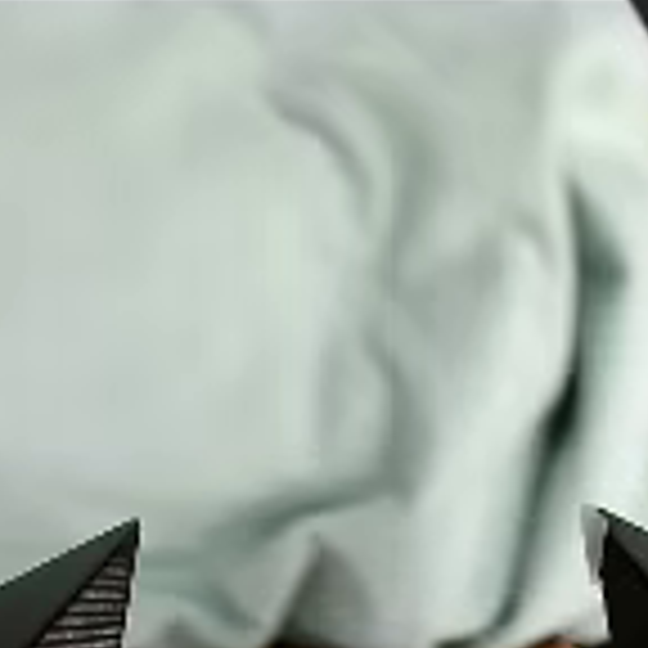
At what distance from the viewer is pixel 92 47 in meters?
0.21

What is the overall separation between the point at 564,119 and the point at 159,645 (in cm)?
13.3

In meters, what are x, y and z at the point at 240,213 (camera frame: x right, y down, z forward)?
(-0.016, -0.021, 0.213)

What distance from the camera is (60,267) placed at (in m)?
0.21

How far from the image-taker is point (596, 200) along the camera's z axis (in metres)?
0.22

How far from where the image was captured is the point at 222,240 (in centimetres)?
21.2

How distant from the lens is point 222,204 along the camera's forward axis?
0.21m

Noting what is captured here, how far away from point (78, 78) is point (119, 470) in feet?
0.25

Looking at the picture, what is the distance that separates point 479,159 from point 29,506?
4.35 inches

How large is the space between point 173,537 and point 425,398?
0.06 meters

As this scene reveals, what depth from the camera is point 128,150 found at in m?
0.21

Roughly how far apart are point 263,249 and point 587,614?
0.10m

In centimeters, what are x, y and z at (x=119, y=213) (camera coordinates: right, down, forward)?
(-3.9, -2.1, 21.0)

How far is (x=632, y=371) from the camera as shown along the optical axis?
0.736 ft

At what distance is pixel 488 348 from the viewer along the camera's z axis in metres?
0.21

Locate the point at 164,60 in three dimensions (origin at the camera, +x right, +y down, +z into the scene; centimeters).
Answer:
(-3.1, -5.2, 21.8)

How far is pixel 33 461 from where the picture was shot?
0.21 meters

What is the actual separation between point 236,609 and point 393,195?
8.7 centimetres
